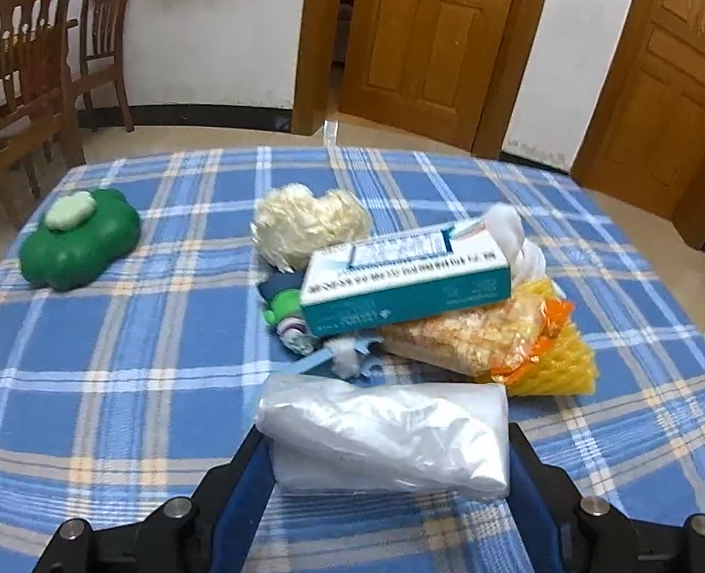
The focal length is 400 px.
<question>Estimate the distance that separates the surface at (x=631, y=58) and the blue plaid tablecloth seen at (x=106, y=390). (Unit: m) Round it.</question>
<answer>Straight line: 2.01 m.</answer>
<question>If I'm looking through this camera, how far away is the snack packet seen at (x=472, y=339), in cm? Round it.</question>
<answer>Depth: 16 cm.</answer>
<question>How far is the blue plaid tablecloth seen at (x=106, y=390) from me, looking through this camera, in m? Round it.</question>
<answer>It's about 0.16 m away.</answer>
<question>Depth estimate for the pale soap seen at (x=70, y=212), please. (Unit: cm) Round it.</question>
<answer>About 21 cm.</answer>
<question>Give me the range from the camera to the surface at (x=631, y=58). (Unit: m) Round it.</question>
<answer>I'd say 1.22 m.</answer>
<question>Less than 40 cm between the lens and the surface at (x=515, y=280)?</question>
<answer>yep</answer>
